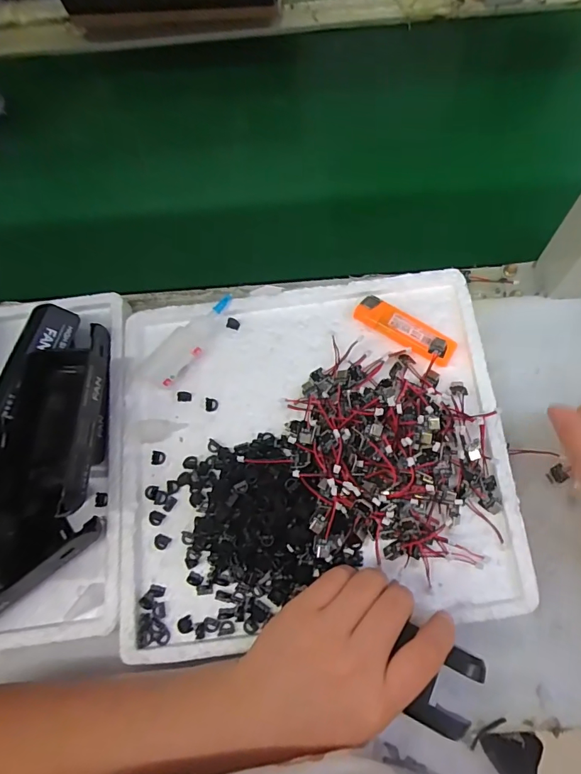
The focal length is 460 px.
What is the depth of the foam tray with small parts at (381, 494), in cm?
32.8
